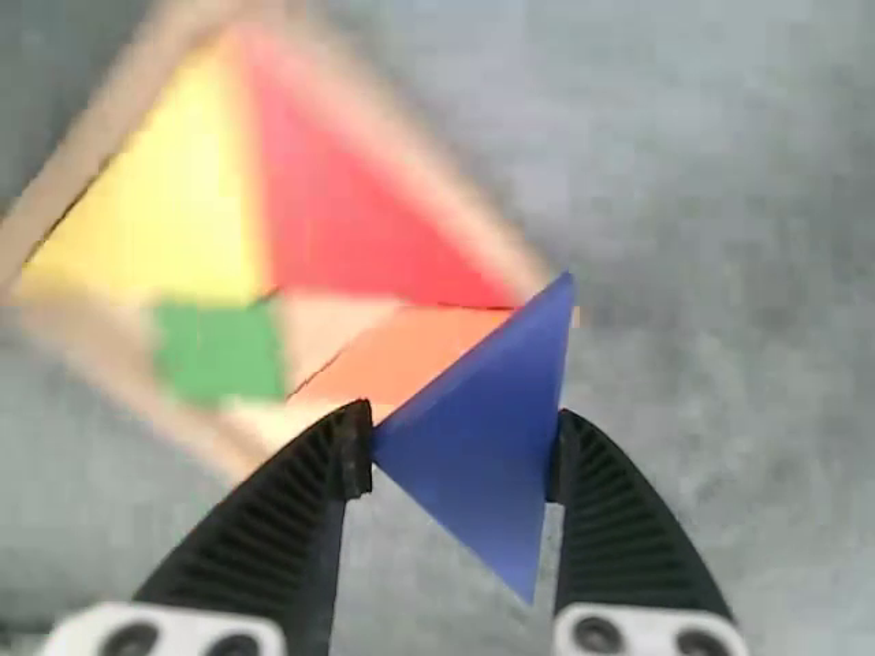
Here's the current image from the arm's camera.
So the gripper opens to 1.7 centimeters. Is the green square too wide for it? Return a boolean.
True
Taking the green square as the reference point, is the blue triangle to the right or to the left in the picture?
Right.
